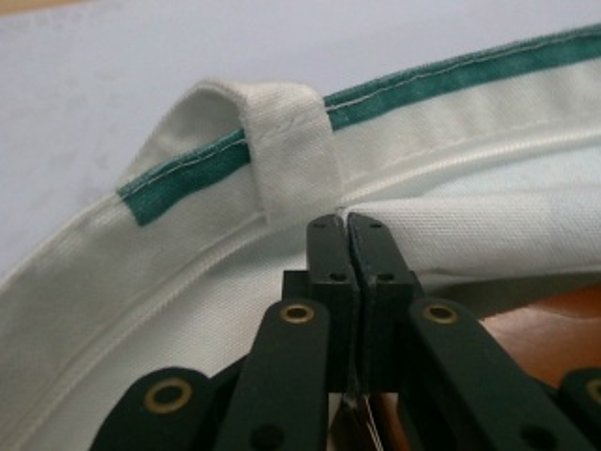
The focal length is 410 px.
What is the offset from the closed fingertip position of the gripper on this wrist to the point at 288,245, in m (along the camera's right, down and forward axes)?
(-0.014, 0.000, 0.027)

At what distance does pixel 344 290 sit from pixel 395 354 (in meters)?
0.015

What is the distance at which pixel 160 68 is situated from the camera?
24.5 centimetres

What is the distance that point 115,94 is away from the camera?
231mm

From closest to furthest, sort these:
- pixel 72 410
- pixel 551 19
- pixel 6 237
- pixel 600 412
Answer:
pixel 600 412, pixel 72 410, pixel 6 237, pixel 551 19

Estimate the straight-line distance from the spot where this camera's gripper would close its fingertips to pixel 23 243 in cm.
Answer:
14.8

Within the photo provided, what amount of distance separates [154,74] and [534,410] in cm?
25.1

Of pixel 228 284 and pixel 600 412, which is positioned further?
pixel 228 284

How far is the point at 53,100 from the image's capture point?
228 mm

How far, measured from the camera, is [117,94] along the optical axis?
23.1 cm

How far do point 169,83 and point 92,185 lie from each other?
3.12 inches

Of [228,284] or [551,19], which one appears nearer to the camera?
[228,284]

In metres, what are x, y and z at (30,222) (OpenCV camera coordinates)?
(-0.123, -0.001, 0.184)

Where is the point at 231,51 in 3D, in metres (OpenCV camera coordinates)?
(-0.043, -0.109, 0.254)

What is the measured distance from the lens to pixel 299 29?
26.8 cm

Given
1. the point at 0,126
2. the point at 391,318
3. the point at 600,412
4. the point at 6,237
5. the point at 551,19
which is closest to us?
the point at 600,412

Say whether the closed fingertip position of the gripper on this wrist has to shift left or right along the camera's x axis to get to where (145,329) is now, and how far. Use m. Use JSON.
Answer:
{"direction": "left", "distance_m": 0.062}

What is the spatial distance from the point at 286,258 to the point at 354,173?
0.039m

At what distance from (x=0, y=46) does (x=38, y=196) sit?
13.5 cm

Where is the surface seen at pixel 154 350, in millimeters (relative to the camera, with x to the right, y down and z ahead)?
(-48, 41, 133)

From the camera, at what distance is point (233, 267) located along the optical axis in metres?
0.140

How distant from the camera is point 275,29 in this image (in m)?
0.268

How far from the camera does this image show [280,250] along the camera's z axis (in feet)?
0.461

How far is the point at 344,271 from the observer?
84 mm

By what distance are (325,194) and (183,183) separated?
0.148 ft

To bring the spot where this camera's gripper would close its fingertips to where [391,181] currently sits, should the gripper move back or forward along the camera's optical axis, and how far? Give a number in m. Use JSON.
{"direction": "forward", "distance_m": 0.035}

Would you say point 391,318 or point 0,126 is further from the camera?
point 0,126
